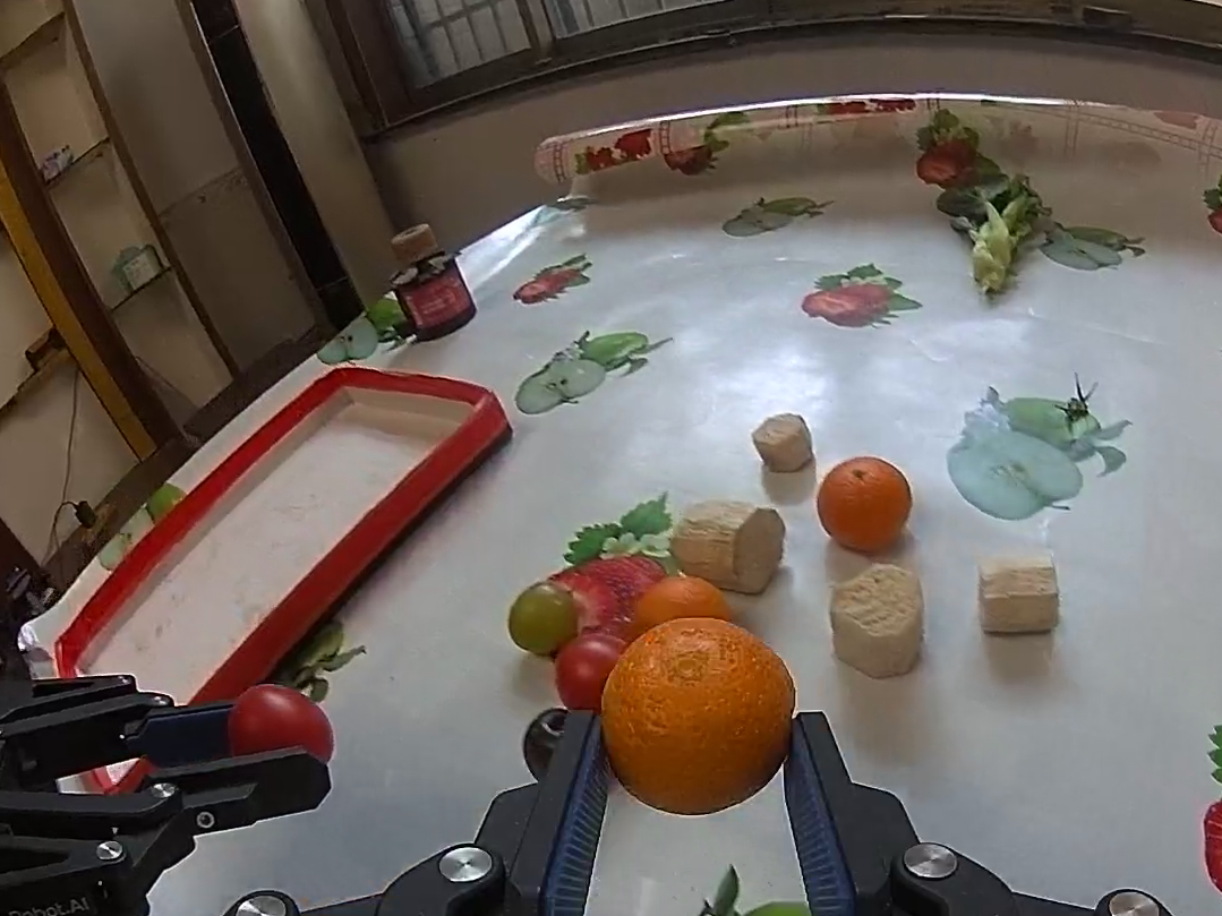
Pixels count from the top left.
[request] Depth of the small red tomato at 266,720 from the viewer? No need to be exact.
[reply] 17cm
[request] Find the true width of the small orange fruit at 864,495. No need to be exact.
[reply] 4cm
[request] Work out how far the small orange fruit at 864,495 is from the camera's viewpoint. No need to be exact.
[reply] 25cm
